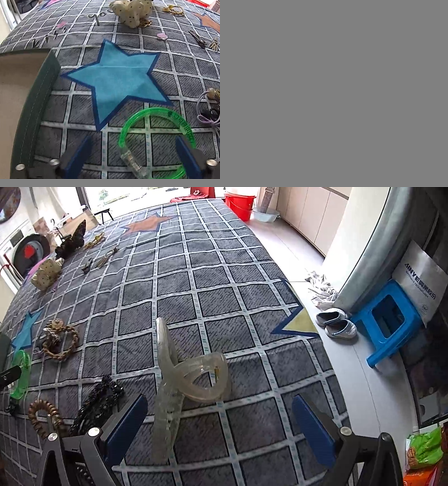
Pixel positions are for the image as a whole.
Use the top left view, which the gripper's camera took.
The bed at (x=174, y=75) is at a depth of 15.7 centimetres.
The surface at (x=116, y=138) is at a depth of 12.0 centimetres.
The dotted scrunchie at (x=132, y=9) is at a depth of 18.7 centimetres.
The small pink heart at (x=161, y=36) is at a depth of 19.9 centimetres.
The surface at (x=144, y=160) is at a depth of 10.6 centimetres.
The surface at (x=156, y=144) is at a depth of 11.4 centimetres.
